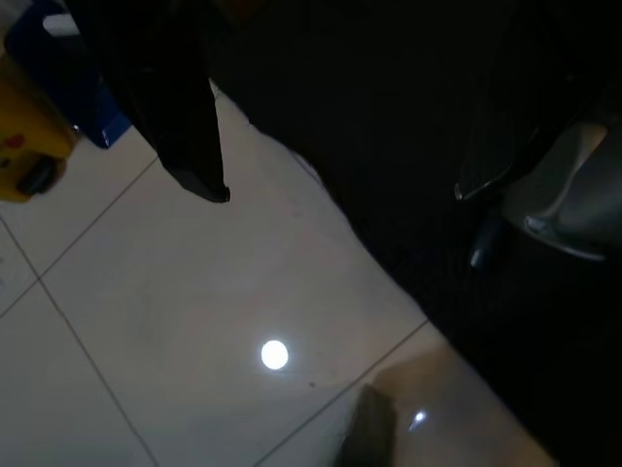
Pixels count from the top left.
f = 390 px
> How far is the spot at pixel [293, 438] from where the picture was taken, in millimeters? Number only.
663
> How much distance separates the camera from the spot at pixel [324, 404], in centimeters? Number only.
64.7
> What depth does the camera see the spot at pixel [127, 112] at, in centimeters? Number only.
7.3
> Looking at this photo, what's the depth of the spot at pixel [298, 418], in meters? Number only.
0.663
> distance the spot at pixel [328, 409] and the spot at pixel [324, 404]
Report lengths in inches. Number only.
0.4
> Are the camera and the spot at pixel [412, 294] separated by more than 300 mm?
yes
